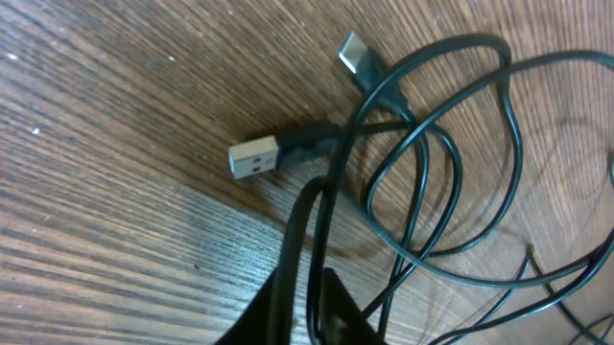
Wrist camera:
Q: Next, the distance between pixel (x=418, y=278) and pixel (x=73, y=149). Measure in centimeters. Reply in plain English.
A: That's roughly 17 centimetres.
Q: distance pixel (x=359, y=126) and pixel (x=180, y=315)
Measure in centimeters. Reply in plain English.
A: Roughly 9 centimetres in a straight line.
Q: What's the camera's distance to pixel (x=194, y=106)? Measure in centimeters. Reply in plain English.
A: I'd say 8 centimetres.
